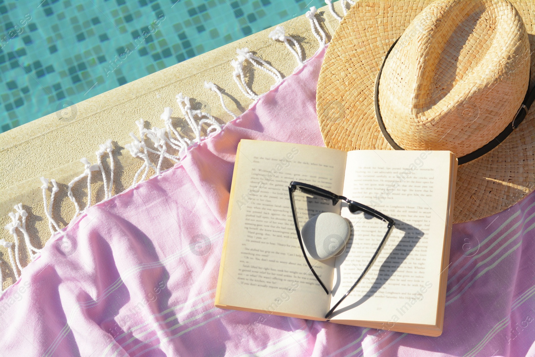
Question: What's the depth of the open book in this frame (mm)? Reply in plain English.
Answer: 637 millimeters or so.

Question: Could you tell me whether the open book would fit into a gap 400 millimeters wide?
Answer: yes

Question: will need to grip the book page located at [274, 231], how wide is it
(in mm) Reply in plain English.
Answer: It's about 132 millimeters across.

Question: What is the maximum extent of the sunglasses temple arm located at [301, 239] (mm)? Reply in plain English.
Answer: 130 millimeters.

Question: Depth to the book page located at [274, 231], please. (in mm) Reply in plain English.
Answer: The book page located at [274, 231] sits about 663 millimeters away.

Question: wondering how long the book page located at [274, 231] is
(in mm) Reply in plain English.
Answer: Roughly 196 millimeters.

